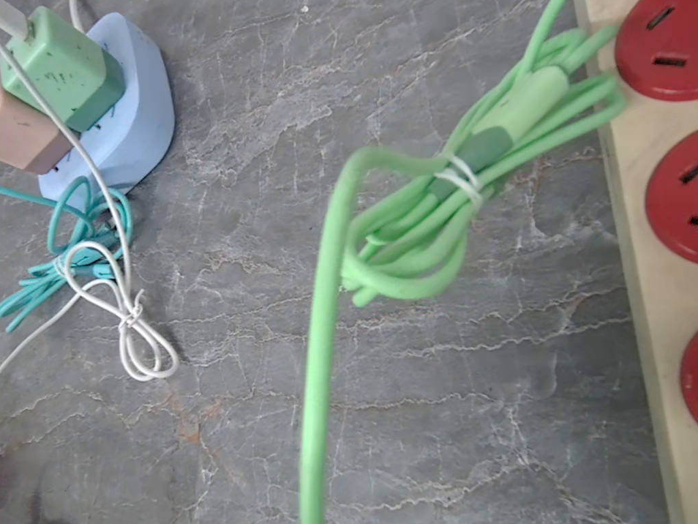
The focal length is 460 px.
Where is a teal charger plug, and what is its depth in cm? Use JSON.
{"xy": [76, 74], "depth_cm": 23.9}
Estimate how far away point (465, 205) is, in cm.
11.8
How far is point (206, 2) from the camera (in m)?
0.291
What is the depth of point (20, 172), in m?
0.378
